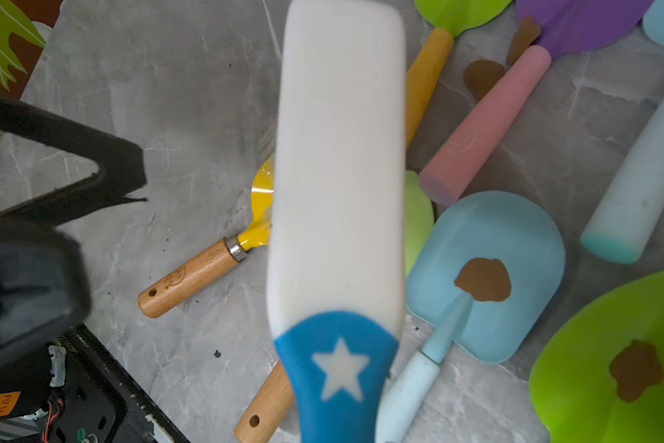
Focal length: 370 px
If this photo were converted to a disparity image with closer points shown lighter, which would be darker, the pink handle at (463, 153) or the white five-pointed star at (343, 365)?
The pink handle.
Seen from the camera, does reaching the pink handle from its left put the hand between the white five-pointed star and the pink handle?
Yes.
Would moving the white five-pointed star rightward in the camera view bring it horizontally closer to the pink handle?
Yes.
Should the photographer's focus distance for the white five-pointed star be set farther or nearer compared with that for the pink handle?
Nearer.
